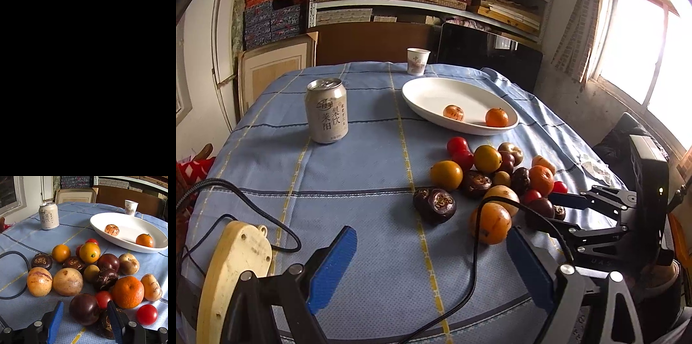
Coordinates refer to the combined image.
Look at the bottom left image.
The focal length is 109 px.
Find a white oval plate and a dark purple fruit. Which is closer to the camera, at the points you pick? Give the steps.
White oval plate: pixel (161, 243), depth: about 26.2 cm
Dark purple fruit: pixel (84, 309), depth: about 11.6 cm
Comparison: 11.6 < 26.2
Answer: dark purple fruit
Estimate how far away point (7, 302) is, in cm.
13.9
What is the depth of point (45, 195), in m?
1.182
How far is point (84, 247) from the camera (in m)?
0.179
